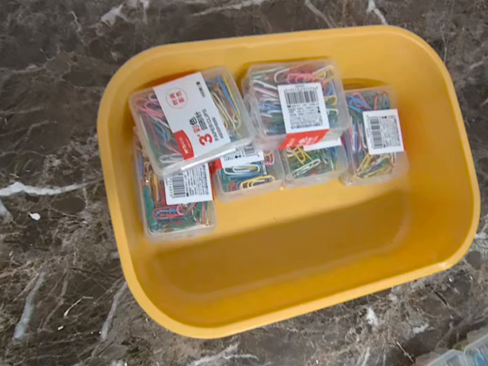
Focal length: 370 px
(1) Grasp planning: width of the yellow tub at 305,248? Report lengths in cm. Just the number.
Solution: 16.3
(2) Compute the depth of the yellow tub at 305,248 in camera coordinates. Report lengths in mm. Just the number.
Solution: 291
